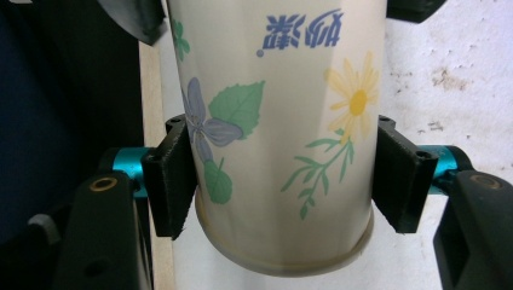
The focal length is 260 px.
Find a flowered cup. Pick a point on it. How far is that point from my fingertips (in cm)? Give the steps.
Where the fingertips would meet: at (277, 160), depth ≈ 11.2 cm
Flowered cup: at (278, 58), depth ≈ 4.7 cm
Ahead = object depth − fingertip depth = 4.7 − 11.2 = -6.5 cm
Right of the fingertips ≈ -0.5 cm
Down from the fingertips ≈ -2.2 cm
Total distance = √(ahead² + right² + down²) = √((-6.5)² + (-0.5)² + (-2.2)²) = 6.9 cm
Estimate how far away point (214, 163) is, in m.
0.060
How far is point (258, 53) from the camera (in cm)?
4.7
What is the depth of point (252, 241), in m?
0.063
